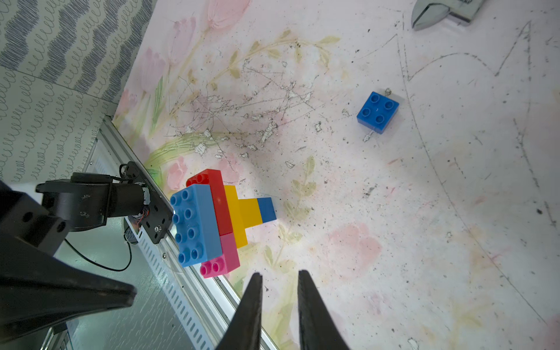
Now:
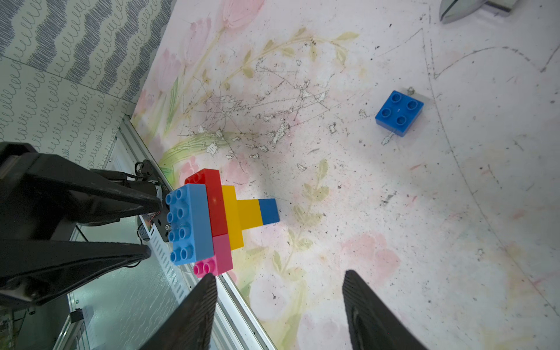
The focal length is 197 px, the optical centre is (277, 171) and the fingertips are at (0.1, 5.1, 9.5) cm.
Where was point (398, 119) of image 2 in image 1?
[377, 118]
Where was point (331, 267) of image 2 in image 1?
[320, 257]
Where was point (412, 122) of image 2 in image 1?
[390, 120]
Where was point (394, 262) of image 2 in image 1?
[376, 249]
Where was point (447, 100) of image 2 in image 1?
[419, 100]
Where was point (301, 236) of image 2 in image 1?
[291, 230]
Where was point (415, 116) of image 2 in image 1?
[392, 115]
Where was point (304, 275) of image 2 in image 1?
[295, 267]
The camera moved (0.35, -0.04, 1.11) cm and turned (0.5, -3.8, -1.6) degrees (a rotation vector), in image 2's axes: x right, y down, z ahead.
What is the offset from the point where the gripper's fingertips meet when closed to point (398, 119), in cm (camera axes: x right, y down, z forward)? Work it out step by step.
Match in image 1: (377, 118)
Lens distortion: small
Without the rotation = (377, 118) rotated by (-0.5, 3.8, 1.6) degrees = (395, 121)
Shift in x = 395 - 398 = -3 px, too small to triangulate
Estimated depth ~ 19.8 cm
Right of the camera ~ 12.2 cm
Down from the camera ~ -4.9 cm
From the fingertips = (right, down, depth) - fingertips = (12.2, -4.9, 19.8) - (0.1, 5.1, 9.5) = (12.1, -10.0, 10.3) cm
Between the fingers? no
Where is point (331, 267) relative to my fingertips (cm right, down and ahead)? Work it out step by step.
Match in image 1: (320, 257)
Lens distortion: small
Without the rotation = (320, 257) rotated by (-0.5, 3.8, 1.6) degrees = (332, 262)
Shift in y = 262 - 267 = -5 px, too small to triangulate
Estimated depth ~ 23.8 cm
Right of the camera ~ 6.6 cm
Down from the camera ~ 10.9 cm
From the fingertips = (right, down, depth) - fingertips = (6.6, 10.9, 23.8) - (0.1, 5.1, 9.5) = (6.5, 5.8, 14.3) cm
Between the fingers? no
